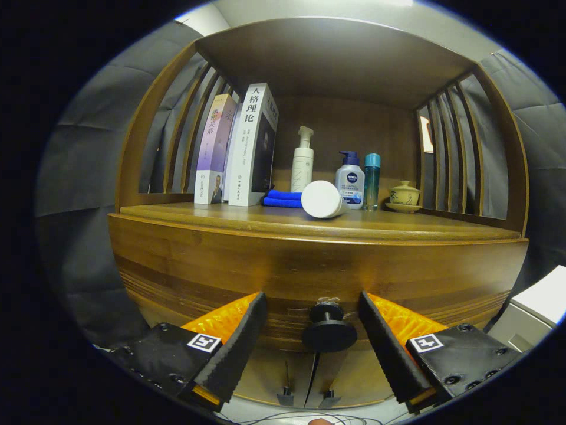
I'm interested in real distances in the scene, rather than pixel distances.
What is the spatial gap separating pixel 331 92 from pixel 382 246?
523 mm

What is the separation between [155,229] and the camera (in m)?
0.154

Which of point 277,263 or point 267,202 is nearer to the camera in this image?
point 277,263

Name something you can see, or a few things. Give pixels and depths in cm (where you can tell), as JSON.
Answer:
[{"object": "white jar", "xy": [322, 199], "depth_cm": 17.7}, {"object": "countertop", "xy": [407, 227]}, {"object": "drawer", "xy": [313, 277], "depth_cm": 13.3}]

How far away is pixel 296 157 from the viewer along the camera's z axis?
39.0 centimetres

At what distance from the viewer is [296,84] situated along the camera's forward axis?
41.3 cm

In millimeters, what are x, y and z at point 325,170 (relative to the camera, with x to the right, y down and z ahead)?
(106, -124, 481)

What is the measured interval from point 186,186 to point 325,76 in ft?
1.410

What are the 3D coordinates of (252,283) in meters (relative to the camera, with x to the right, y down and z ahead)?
(-0.026, 0.062, 0.141)

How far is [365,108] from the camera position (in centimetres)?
45.2

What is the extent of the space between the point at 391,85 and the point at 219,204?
51.1 centimetres

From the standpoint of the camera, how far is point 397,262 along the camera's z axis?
0.401ft

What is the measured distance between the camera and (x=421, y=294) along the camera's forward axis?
12.1 centimetres

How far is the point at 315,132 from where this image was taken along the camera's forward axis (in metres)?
0.479

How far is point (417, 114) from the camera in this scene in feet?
1.333

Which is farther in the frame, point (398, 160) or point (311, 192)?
point (398, 160)

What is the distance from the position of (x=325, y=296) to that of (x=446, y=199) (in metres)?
0.375

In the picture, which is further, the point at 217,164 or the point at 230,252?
the point at 217,164
